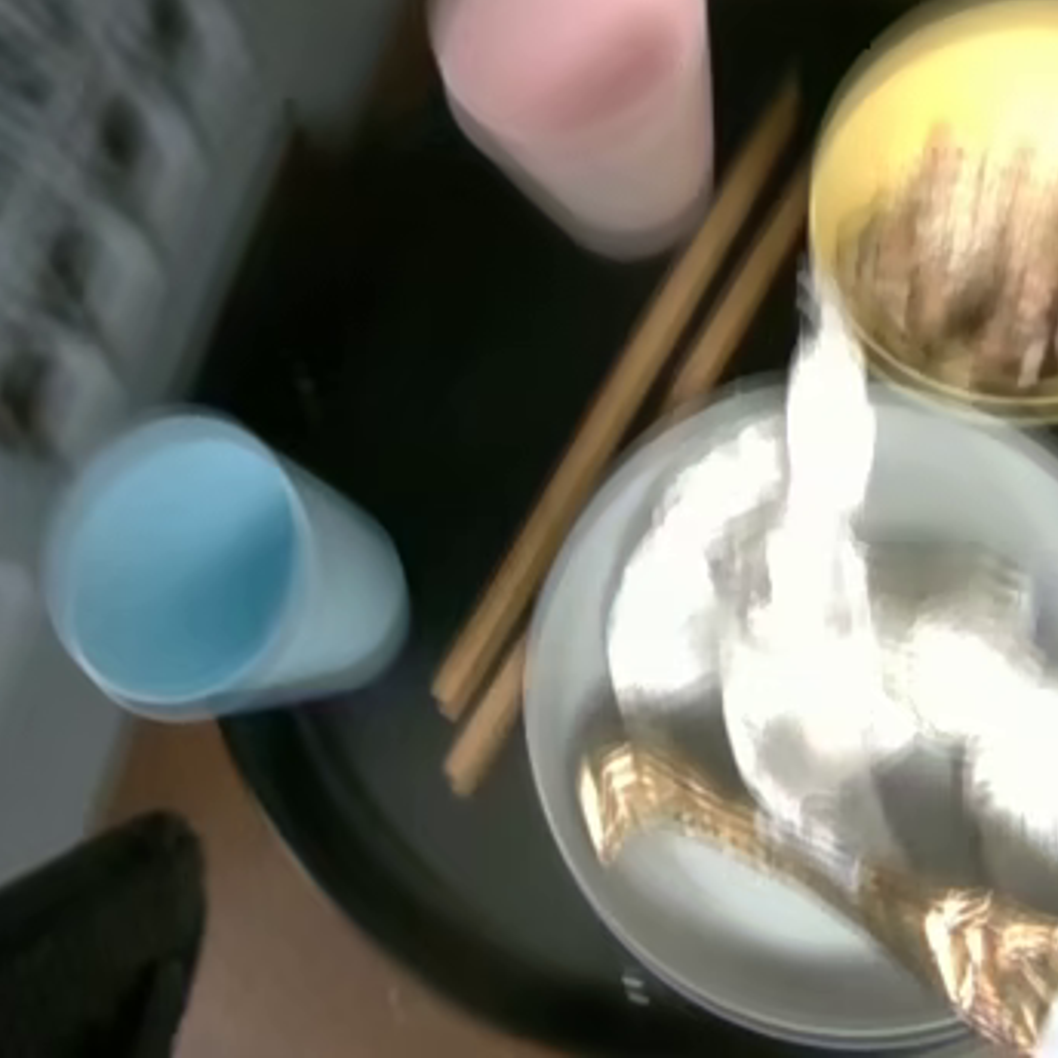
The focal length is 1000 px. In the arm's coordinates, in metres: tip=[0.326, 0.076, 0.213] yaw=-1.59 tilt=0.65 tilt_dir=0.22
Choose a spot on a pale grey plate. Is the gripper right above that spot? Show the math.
Pale grey plate: at (561, 644)
Spot straight below the gripper: (794, 755)
Gap right in the picture ≈ -0.074 m
Gap up in the picture ≈ 0.035 m
Picture right, in the arm's axes = (cos(yaw), sin(yaw)) = (cos(-1.59), sin(-1.59)) = (-0.019, -1.000)
Picture up, in the arm's axes = (-sin(yaw), cos(yaw)) = (1.000, -0.019)
Move = gap right × picture right + gap up × picture up = -0.074 × (-0.019, -1.000) + 0.035 × (1.000, -0.019) = (0.036, 0.073) m
Target = tip + move = (0.326, 0.076) + (0.036, 0.073) = (0.362, 0.149) m
Length of the move = √(0.036² + 0.073²) = 0.081 m
Lined up (within 0.02 m)? 0.081 ≥ 0.02, so no
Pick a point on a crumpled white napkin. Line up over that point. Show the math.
Crumpled white napkin: at (828, 616)
Spot straight below the gripper: (794, 755)
Gap right in the picture ≈ 0.011 m
Gap up in the picture ≈ 0.043 m
Picture right, in the arm's axes = (cos(yaw), sin(yaw)) = (cos(-1.59), sin(-1.59)) = (-0.019, -1.000)
Picture up, in the arm's axes = (-sin(yaw), cos(yaw)) = (1.000, -0.019)
Move = gap right × picture right + gap up × picture up = 0.011 × (-0.019, -1.000) + 0.043 × (1.000, -0.019) = (0.043, -0.012) m
Target = tip + move = (0.326, 0.076) + (0.043, -0.012) = (0.369, 0.064) m
Length of the move = √(0.043² + (-0.012)²) = 0.045 m
Lined up to begin with (within 0.02 m)? 0.045 ≥ 0.02, so no
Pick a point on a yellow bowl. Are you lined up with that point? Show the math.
Yellow bowl: at (835, 179)
Spot straight below the gripper: (794, 755)
Gap right in the picture ≈ 0.018 m
Gap up in the picture ≈ 0.172 m
Picture right, in the arm's axes = (cos(yaw), sin(yaw)) = (cos(-1.59), sin(-1.59)) = (-0.019, -1.000)
Picture up, in the arm's axes = (-sin(yaw), cos(yaw)) = (1.000, -0.019)
Move = gap right × picture right + gap up × picture up = 0.018 × (-0.019, -1.000) + 0.172 × (1.000, -0.019) = (0.172, -0.021) m
Target = tip + move = (0.326, 0.076) + (0.172, -0.021) = (0.498, 0.055) m
Length of the move = √(0.172² + (-0.021)²) = 0.173 m
Lined up (within 0.02 m)? 0.173 ≥ 0.02, so no
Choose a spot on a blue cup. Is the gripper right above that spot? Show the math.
Blue cup: at (195, 567)
Spot straight below the gripper: (794, 755)
Gap right in the picture ≈ -0.176 m
Gap up in the picture ≈ 0.056 m
Picture right, in the arm's axes = (cos(yaw), sin(yaw)) = (cos(-1.59), sin(-1.59)) = (-0.019, -1.000)
Picture up, in the arm's axes = (-sin(yaw), cos(yaw)) = (1.000, -0.019)
Move = gap right × picture right + gap up × picture up = -0.176 × (-0.019, -1.000) + 0.056 × (1.000, -0.019) = (0.059, 0.175) m
Target = tip + move = (0.326, 0.076) + (0.059, 0.175) = (0.385, 0.251) m
Length of the move = √(0.059² + 0.175²) = 0.185 m
Lined up (within 0.02 m)? 0.185 ≥ 0.02, so no
